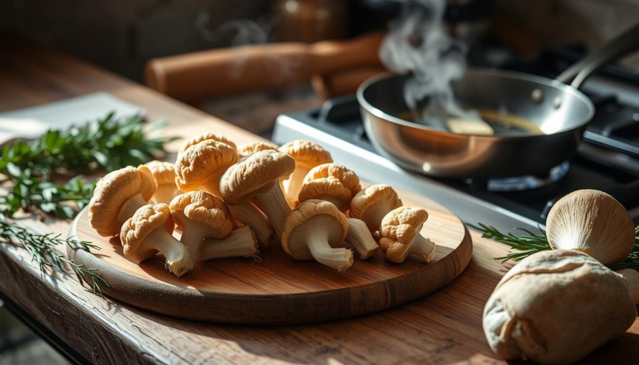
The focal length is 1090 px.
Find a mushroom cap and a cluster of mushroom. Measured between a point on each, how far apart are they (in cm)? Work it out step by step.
Mushroom cap: at (591, 226), depth ≈ 81.2 cm
Cluster of mushroom: at (255, 208), depth ≈ 87.4 cm
Offset across the image ≈ 25.4 cm
Depth offset = 87.4 - 81.2 = 6.2 cm
Total distance = √(offset across the image² + depth offset²) = √(25.4² + 6.2²) = 26.1 cm
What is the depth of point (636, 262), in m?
0.841
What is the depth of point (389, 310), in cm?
83.3
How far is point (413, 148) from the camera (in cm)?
99.6
